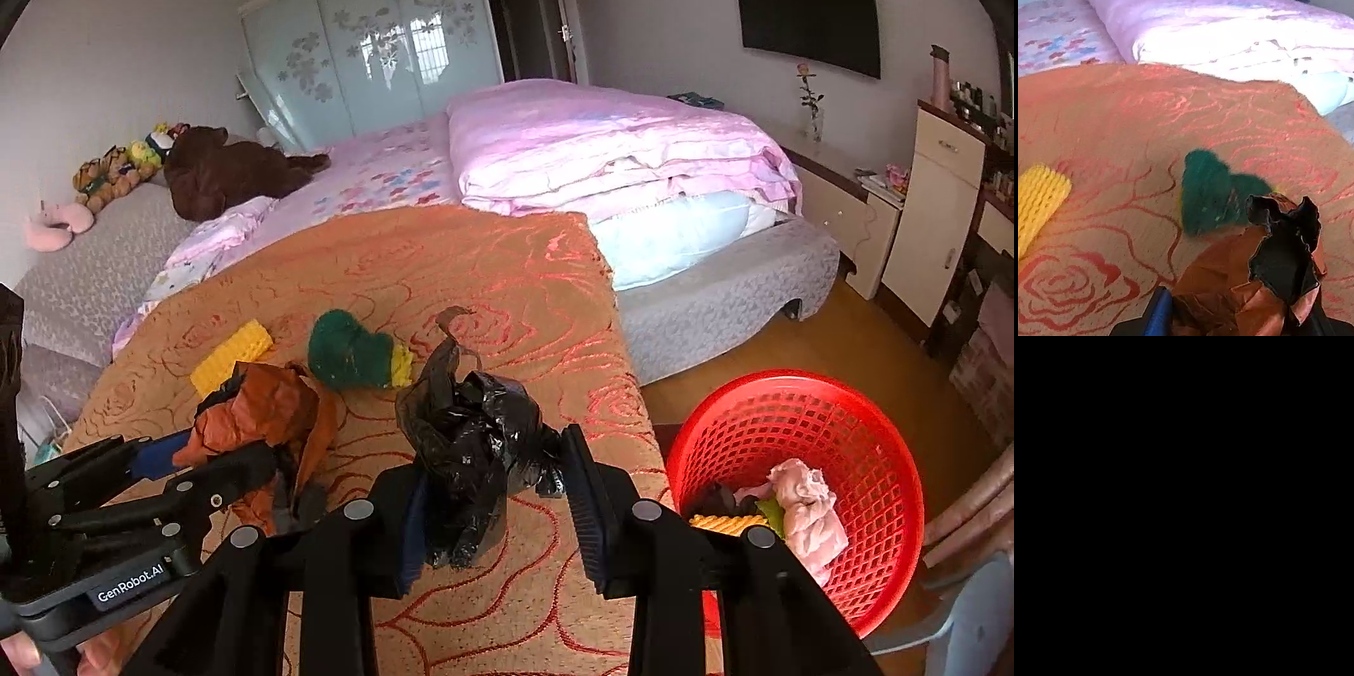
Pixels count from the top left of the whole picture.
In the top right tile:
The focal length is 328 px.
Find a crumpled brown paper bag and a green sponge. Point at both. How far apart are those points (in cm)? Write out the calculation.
Crumpled brown paper bag: pixel (1231, 324), depth: about 9.6 cm
Green sponge: pixel (1216, 194), depth: about 18.9 cm
Difference across the image: about 4.6 cm
Depth difference = 18.9 - 9.6 = 9.3 cm
Distance = sqrt(difference across the image^2 + depth difference^2) = sqrt(4.6^2 + 9.3^2) = 10.4 cm
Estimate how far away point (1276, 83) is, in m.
0.381
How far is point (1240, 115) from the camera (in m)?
0.311
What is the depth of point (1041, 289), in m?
0.159
